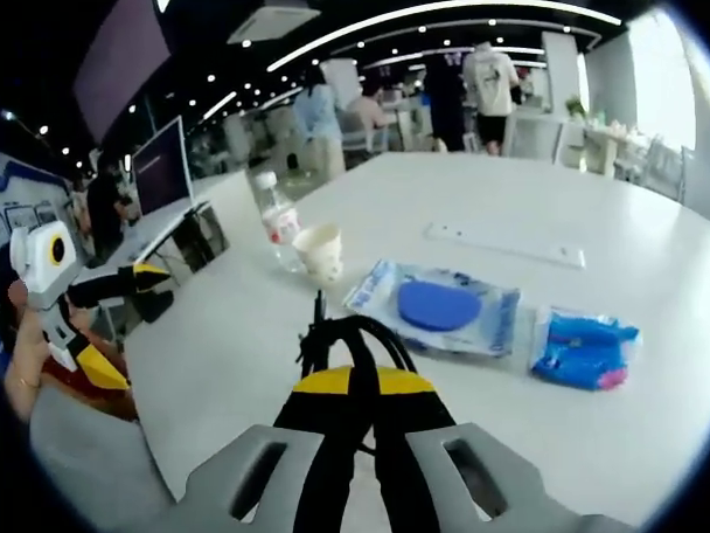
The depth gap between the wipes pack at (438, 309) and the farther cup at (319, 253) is 5.1cm.
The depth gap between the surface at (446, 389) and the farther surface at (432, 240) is 20.5cm.
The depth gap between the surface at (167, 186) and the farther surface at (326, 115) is 166.0cm.
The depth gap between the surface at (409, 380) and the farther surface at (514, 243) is 25.9cm.
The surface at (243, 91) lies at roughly 393.2cm from the camera.
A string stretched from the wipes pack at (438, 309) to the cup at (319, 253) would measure 16.9cm.
